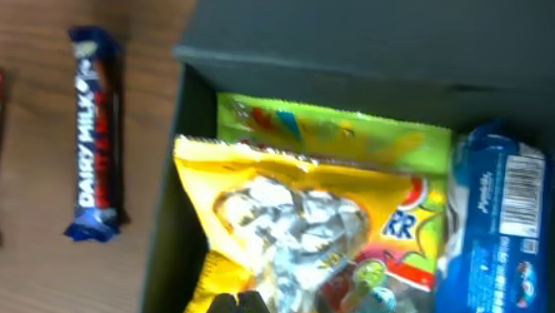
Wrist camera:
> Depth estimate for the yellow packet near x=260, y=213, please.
18.2 cm
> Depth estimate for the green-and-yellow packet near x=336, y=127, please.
23.6 cm
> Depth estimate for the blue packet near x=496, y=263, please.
19.7 cm
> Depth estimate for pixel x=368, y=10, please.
19.5 cm
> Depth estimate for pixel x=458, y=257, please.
20.8 cm
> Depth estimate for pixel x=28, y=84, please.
28.7 cm
